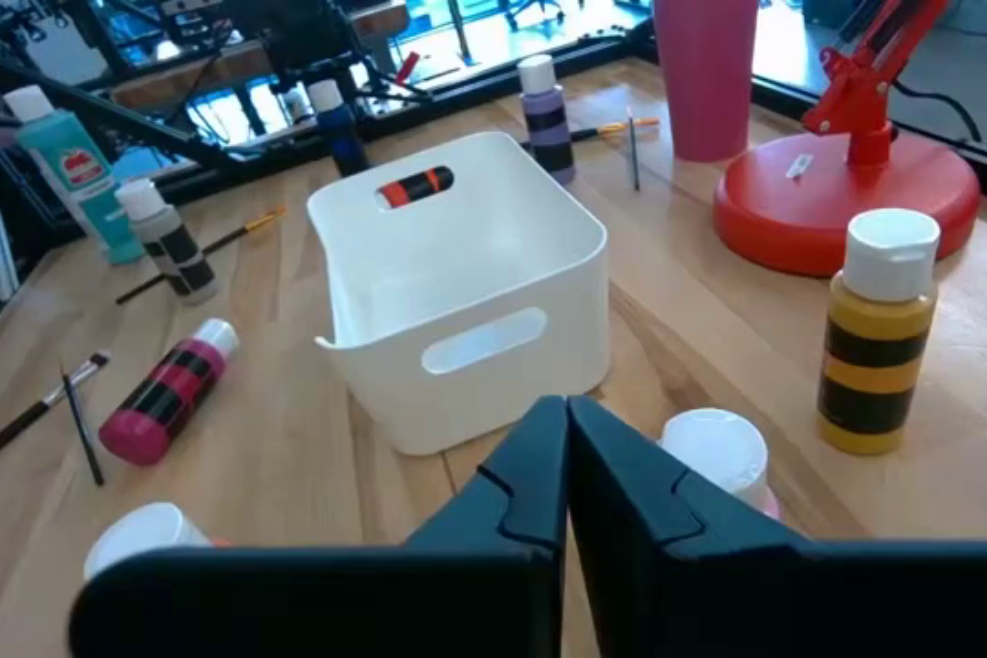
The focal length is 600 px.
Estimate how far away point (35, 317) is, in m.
0.531
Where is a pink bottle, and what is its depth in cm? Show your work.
Location: (702, 26)
Edges: (666, 81), (750, 81)
Size in pixels = 750 − 666 = 84 px
Real size ≈ 6.3 cm
Depth = focal length × real size / size in pixels = 600 × 6.3 / 84 = 45.0 cm
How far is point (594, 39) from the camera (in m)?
0.770
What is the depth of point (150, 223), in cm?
44.0
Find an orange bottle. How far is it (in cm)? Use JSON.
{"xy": [881, 304], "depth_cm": 20.1}
